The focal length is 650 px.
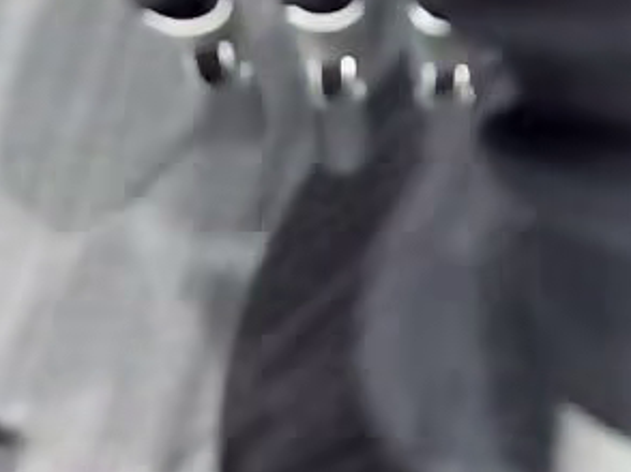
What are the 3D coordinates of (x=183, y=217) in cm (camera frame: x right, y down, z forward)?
(-11.9, -1.6, 63.3)

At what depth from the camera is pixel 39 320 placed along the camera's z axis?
610mm

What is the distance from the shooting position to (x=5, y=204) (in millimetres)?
581

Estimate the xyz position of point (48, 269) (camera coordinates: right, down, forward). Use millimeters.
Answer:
(-224, 30, 602)

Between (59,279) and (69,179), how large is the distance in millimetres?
88

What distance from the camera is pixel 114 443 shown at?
2.167 ft

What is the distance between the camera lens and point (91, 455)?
0.66m

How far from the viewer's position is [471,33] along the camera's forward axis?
6.5 cm

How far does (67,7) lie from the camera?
0.57 m

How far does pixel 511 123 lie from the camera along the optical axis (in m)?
0.06

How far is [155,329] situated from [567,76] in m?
0.63

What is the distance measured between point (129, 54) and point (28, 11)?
2.94 inches

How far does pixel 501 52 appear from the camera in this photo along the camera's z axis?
0.06 metres

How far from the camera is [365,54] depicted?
15.5 cm

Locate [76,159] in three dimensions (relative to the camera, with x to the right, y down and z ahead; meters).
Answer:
(-0.196, -0.062, 0.591)

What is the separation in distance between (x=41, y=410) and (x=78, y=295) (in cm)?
11.4
